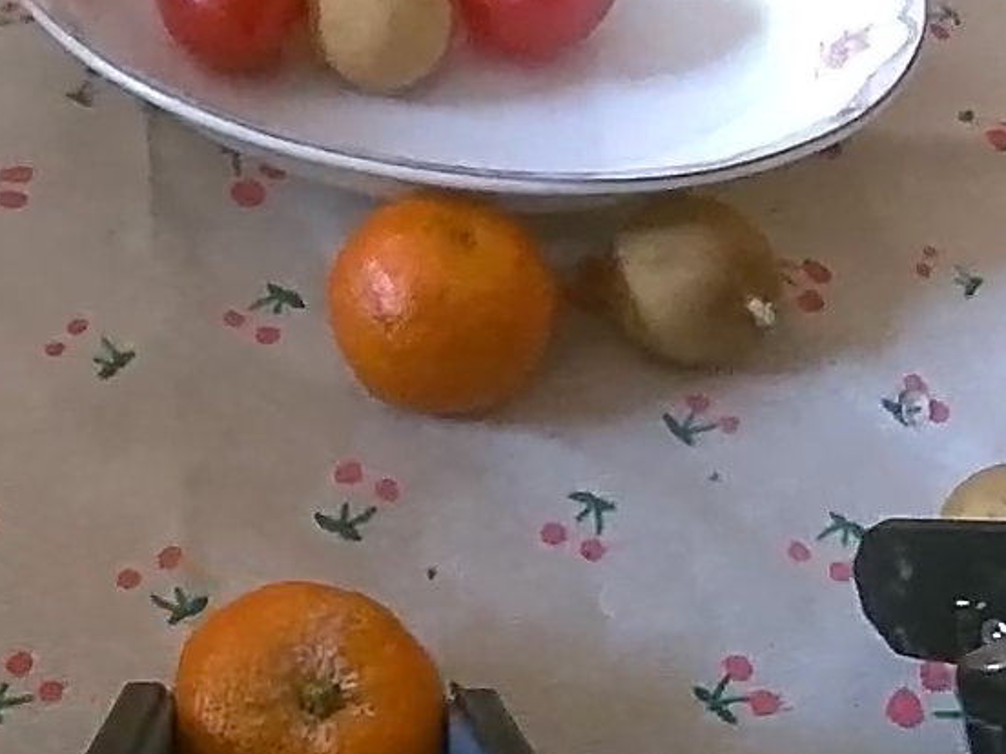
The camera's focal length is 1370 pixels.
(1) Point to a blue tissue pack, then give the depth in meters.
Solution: I don't see a blue tissue pack.
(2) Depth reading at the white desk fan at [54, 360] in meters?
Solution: I can't spot any white desk fan.
